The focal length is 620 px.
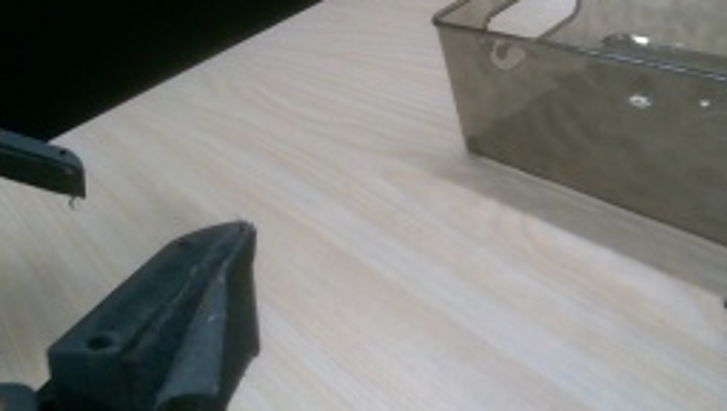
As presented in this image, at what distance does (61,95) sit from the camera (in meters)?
0.947

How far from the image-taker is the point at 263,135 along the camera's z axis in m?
0.421

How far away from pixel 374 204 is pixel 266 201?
0.222ft

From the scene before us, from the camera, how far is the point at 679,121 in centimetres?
21.3

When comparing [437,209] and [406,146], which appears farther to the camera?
[406,146]

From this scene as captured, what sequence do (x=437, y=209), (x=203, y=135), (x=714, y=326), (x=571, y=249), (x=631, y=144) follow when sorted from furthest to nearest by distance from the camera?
(x=203, y=135) > (x=437, y=209) > (x=571, y=249) > (x=631, y=144) > (x=714, y=326)

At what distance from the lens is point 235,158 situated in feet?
1.340

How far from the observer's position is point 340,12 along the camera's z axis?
1.867 ft

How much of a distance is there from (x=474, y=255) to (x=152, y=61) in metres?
0.894

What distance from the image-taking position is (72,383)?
6.6 centimetres

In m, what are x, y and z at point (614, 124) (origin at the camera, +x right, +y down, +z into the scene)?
(0.101, -0.033, 0.240)

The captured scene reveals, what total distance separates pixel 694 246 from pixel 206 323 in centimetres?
22.1

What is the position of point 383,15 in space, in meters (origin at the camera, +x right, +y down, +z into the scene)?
(0.019, -0.164, 0.538)

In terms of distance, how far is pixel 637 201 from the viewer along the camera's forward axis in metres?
0.256

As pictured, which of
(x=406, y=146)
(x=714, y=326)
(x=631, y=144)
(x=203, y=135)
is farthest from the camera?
(x=203, y=135)

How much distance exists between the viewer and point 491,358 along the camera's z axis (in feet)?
0.753

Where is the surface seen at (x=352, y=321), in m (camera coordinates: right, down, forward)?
(-0.004, 0.049, 0.267)

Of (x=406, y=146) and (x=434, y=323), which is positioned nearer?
(x=434, y=323)

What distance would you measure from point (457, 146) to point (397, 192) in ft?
0.154

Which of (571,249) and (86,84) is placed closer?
(571,249)

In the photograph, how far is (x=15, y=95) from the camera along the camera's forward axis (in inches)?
35.60

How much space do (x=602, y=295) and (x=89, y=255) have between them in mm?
279

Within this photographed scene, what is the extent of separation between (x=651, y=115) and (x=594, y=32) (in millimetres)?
173
